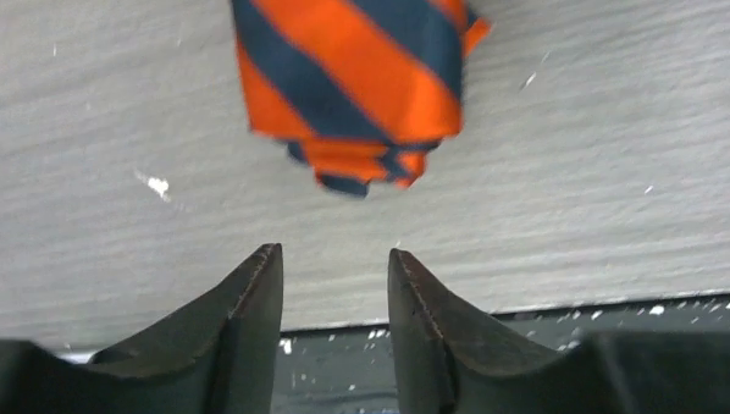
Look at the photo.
Operator: What's the 3D distance pixel (x=590, y=213) to pixel (x=653, y=236)?
Robot: around 3 cm
Operator: In three-dimensional space, how far apart are pixel (x=365, y=224) and pixel (x=447, y=186)?
Robot: around 5 cm
Operator: pixel (x=653, y=236) or pixel (x=316, y=281) nearer to camera
Robot: pixel (x=653, y=236)
Operator: Give me the range from the camera to pixel (x=365, y=224).
Robot: around 27 cm
Operator: From this vantage point, how far off is pixel (x=447, y=186)?
Robot: around 25 cm
Operator: How much distance separates the camera from pixel (x=590, y=213)?
Robot: around 24 cm
Operator: What's the depth to pixel (x=707, y=163)?
Robot: around 23 cm
Operator: What's the z-distance of pixel (x=171, y=169) from the camera?
Robot: around 27 cm
